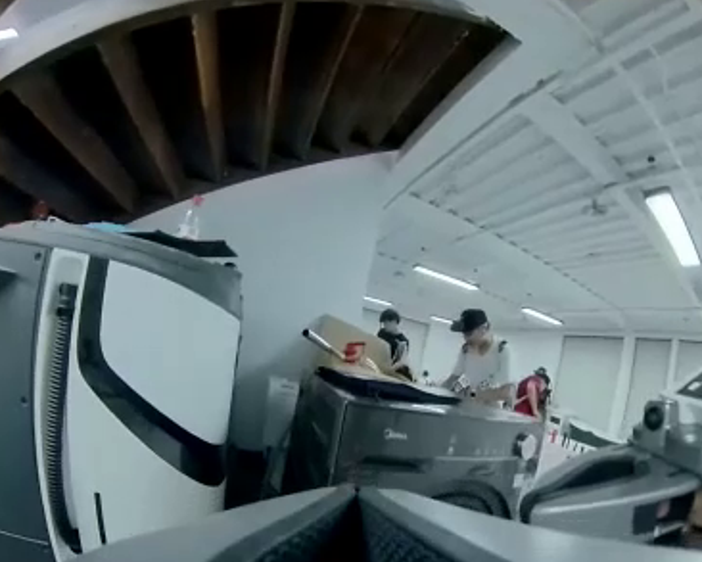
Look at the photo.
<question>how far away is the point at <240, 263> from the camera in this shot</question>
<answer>roughly 1.79 m</answer>
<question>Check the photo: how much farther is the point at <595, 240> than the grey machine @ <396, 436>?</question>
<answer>roughly 2.23 m</answer>
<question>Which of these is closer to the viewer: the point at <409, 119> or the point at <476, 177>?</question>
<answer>the point at <409, 119></answer>
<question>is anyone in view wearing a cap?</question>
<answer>Yes, a black one.</answer>
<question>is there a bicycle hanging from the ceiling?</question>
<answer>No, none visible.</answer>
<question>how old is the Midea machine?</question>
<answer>Can't tell its age from a photo.</answer>
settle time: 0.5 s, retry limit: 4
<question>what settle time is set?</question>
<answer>The settle time is 0.5 s.</answer>
